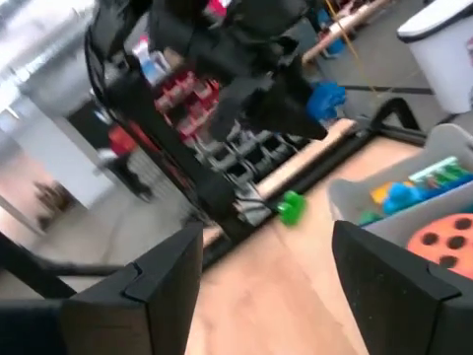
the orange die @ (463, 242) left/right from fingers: right by 0.201 m
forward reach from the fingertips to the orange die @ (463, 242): 0.158 m
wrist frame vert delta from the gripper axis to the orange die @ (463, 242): down by 0.102 m
